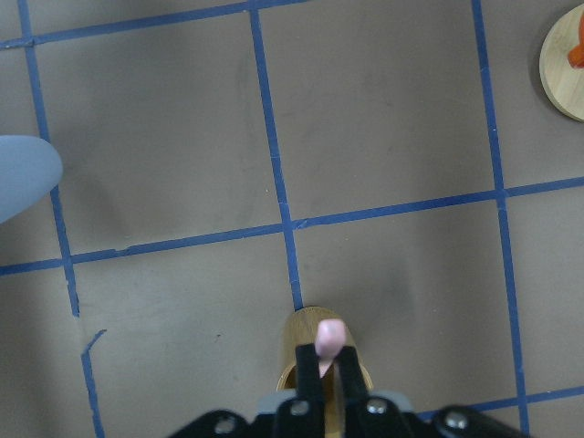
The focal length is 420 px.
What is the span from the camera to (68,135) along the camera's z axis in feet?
1.499

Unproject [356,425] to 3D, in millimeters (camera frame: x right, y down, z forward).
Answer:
(16, 54, 112)

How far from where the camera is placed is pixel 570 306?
1.570ft

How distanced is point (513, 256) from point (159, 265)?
0.394 metres

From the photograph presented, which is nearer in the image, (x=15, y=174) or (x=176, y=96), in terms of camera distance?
(x=15, y=174)

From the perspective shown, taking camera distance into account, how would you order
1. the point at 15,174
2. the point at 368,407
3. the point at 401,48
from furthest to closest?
the point at 401,48, the point at 15,174, the point at 368,407

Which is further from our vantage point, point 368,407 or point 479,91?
point 479,91

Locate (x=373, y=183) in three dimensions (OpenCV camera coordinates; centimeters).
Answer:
(8.7, -3.9, 46.5)

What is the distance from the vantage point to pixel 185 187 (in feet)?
1.518

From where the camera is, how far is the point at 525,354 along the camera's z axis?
18.99 inches

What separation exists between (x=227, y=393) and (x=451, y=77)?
42.9 centimetres

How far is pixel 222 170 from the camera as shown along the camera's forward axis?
0.462 m

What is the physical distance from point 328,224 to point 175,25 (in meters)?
0.268

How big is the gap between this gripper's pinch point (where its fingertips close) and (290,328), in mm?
283

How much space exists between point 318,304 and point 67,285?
27.8 cm

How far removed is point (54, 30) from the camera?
44.8cm

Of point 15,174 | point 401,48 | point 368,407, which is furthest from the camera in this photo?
point 401,48

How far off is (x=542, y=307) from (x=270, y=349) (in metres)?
0.311

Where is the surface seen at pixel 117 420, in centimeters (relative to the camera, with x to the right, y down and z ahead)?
(-20.2, 23.0, 48.3)

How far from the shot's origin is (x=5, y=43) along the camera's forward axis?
44.9 cm

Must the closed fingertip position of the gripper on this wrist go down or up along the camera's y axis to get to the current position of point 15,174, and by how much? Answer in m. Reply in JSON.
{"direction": "up", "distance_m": 0.093}

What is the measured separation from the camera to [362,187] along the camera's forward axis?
46.5cm

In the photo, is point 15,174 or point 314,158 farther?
point 314,158

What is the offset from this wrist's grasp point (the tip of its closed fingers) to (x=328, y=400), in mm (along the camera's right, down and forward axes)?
(7, 41, 70)

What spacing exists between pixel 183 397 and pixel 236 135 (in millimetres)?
301

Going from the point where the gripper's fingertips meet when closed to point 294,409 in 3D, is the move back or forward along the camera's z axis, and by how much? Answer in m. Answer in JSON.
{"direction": "back", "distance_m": 0.048}

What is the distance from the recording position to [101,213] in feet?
1.522
